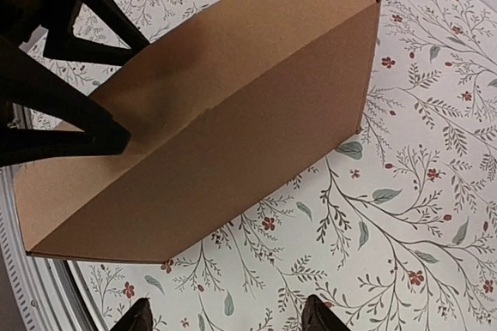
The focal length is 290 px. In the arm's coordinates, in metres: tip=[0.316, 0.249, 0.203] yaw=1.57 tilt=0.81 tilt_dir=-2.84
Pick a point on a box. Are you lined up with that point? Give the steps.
Box: at (251, 90)
Spot straight below the gripper: (286, 275)
Error right in the picture ≈ 0.010 m (as if seen from straight overhead; perspective puts the point's pixel left of the landing spot)
Error up in the picture ≈ 0.098 m
Picture right, in the arm's axes = (cos(yaw), sin(yaw)) = (cos(1.57), sin(1.57)) = (0.001, 1.000)
Picture up, in the arm's axes = (-sin(yaw), cos(yaw)) = (-1.000, 0.001)
Move = error right × picture right + error up × picture up = 0.010 × (0.001, 1.000) + 0.098 × (-1.000, 0.001) = (-0.098, 0.010) m
Goal = tip + move = (0.316, 0.249) + (-0.098, 0.010) = (0.218, 0.259) m
Distance to move = √((-0.098)² + 0.010²) = 0.099 m
Lined up (within 0.02 m)? 0.099 ≥ 0.02, so no
